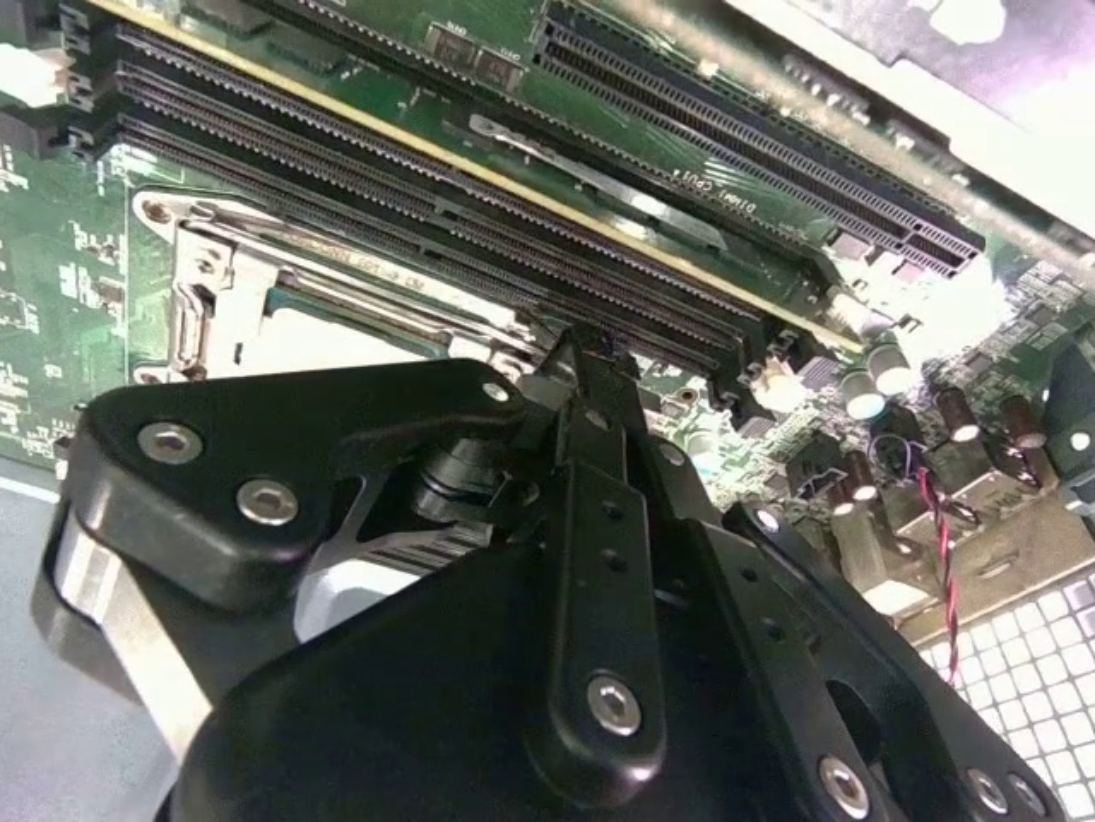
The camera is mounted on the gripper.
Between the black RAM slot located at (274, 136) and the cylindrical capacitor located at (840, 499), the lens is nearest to the black RAM slot.
